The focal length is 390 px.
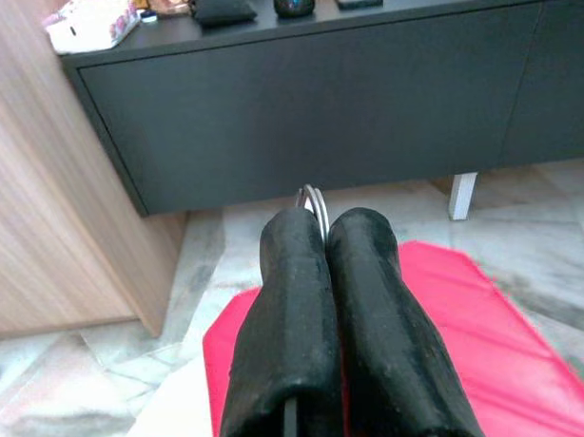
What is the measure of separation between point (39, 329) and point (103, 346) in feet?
0.428

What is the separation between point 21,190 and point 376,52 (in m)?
0.591

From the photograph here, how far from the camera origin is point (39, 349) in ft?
2.818

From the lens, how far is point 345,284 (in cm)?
7.1

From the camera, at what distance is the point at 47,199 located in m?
0.583

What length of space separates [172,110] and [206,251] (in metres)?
0.443

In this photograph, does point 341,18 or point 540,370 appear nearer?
point 540,370

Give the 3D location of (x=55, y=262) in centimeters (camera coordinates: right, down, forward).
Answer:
(-41.4, 7.7, 67.6)

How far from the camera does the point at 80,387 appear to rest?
0.780 meters

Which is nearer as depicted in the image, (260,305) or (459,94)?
(260,305)

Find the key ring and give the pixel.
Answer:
[314, 199]

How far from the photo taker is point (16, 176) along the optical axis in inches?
21.72

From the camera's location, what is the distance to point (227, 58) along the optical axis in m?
0.628

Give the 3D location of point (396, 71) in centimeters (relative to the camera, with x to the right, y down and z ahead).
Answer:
(17.9, -25.3, 66.3)

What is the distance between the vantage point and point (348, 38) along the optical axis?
2.045 ft

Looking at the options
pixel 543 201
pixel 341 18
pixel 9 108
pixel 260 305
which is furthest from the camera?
pixel 543 201

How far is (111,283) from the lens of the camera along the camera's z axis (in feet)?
2.371

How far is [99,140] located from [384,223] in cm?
71.7
